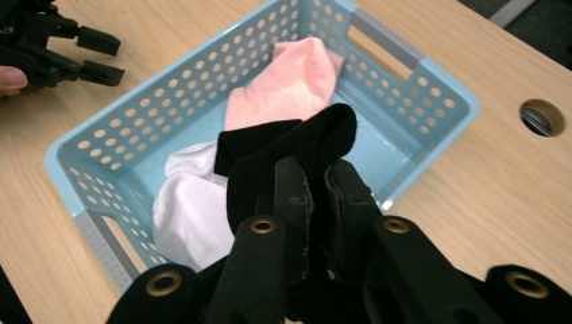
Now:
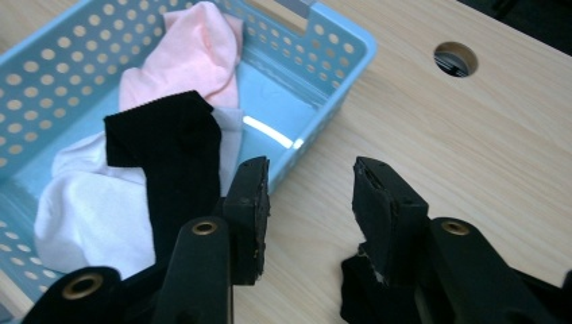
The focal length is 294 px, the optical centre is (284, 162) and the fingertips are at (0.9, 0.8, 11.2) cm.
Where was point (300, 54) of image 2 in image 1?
[394, 97]
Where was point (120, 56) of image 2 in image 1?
[233, 76]
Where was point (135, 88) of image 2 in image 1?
[241, 106]
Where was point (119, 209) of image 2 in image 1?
[220, 214]
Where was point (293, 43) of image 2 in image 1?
[390, 87]
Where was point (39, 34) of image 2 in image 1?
[186, 58]
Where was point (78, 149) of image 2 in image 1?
[189, 153]
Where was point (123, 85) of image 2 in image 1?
[231, 102]
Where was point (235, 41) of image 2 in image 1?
[335, 75]
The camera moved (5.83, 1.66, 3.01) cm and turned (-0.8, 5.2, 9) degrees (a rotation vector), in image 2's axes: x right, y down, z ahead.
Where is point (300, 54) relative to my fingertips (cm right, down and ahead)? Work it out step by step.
Match in image 1: (394, 97)
Lens distortion: small
With the camera's turn undone = (394, 97) rotated by (0.8, -5.2, -9) degrees = (354, 81)
Disparity in x = 354 - 300 = 54 px
Pixels from centre = 354 - 284 = 70 px
Depth = (focal length * move right - pixels from centre * move ahead) / disparity = (294 * 5.83 - 70 * 3.01) / 54 = (1714.02 - 210.7) / 54 = 1503.32 / 54 = 27.8 cm
Right of the camera = (x - centre x) * depth / focal length = (300 - 284) * 27.8 / 294 = 1.5 cm
Down from the camera = (y - centre y) * depth / focal length = (54 - 162) * 27.8 / 294 = -10.2 cm
Offset = (right, down, depth) - fingertips = (1.5, -10.2, 27.8) - (0.9, 0.8, 11.2) = (0.6, -11.0, 16.6) cm
Between the fingers? no
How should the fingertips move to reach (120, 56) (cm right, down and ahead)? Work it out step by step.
Match in image 1: (233, 76)
Lens distortion: small
With the camera's turn undone = (233, 76) rotated by (0.8, -5.2, -9) degrees = (191, 81)
Disparity in x = 191 - 120 = 71 px
Pixels from centre = 191 - 284 = -93 px
Depth = (focal length * move right - pixels from centre * move ahead) / disparity = (294 * 5.83 - (-93) * 3.01) / 71 = (1714.02 - (-279.93)) / 71 = 1993.95 / 71 = 28.1 cm
Right of the camera ~ -15.9 cm
Down from the camera ~ -10.3 cm
Offset = (right, down, depth) - fingertips = (-15.9, -10.3, 28.1) - (0.9, 0.8, 11.2) = (-16.8, -11.1, 16.9) cm
Between the fingers? no
